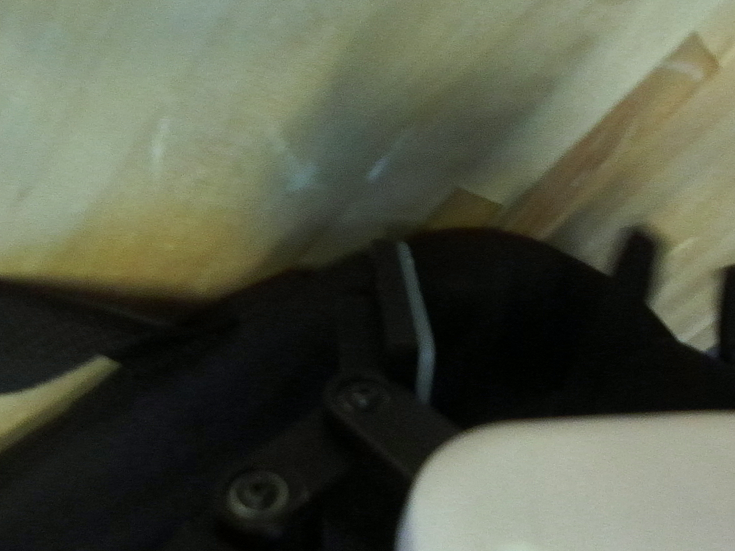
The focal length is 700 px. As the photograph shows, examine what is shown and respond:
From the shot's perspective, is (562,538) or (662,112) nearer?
(562,538)

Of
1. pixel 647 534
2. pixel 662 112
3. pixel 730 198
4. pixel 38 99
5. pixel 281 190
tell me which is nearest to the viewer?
pixel 647 534

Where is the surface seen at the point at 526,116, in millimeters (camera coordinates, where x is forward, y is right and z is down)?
(164, 37, -37)

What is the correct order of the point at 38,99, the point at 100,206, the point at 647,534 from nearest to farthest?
the point at 647,534
the point at 38,99
the point at 100,206

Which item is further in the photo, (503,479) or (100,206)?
(100,206)

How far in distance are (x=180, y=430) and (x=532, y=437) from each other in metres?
0.086

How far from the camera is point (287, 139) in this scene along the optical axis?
129 millimetres

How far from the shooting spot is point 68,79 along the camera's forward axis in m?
0.096

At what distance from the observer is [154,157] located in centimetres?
11.5

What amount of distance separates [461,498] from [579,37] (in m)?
0.108

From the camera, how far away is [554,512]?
3.11 inches

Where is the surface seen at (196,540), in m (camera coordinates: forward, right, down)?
(0.096, -0.024, 0.037)

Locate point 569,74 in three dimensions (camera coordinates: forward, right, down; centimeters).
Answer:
(16.0, 4.5, -4.5)

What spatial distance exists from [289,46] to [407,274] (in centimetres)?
5.8

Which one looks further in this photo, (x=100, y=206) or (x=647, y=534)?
(x=100, y=206)

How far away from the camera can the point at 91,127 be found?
0.343 ft

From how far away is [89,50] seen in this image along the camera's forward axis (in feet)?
0.310

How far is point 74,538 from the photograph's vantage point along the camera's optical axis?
14.7cm

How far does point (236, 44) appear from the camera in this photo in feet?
0.351

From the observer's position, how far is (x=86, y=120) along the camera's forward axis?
10.3 centimetres

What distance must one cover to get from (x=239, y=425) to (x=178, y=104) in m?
0.075

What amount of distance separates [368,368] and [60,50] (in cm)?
7.3

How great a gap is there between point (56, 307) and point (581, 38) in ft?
0.395
